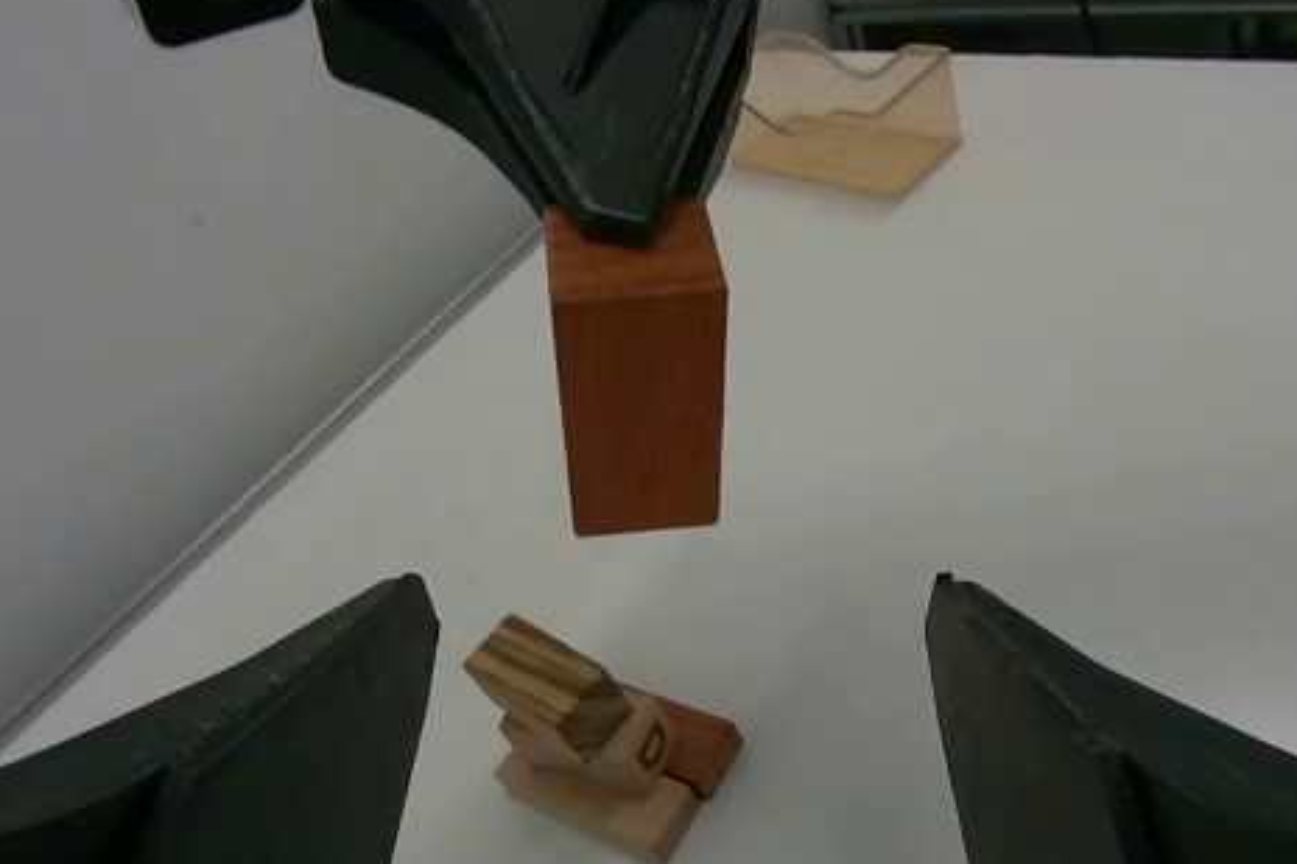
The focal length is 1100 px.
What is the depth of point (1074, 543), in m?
0.471
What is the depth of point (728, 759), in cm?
44.8
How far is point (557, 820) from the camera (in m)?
0.459
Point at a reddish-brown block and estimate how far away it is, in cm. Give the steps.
Position in the image: (635, 311)
Endpoints: (556, 373), (726, 360)
Apparent size = √((726 − 556)² + (373 − 360)²) = 170 px
Actual size ≈ 3.0 cm
Depth = focal length × actual size ÷ apparent size = 1100 × 3.0 ÷ 170 = 19.4 cm
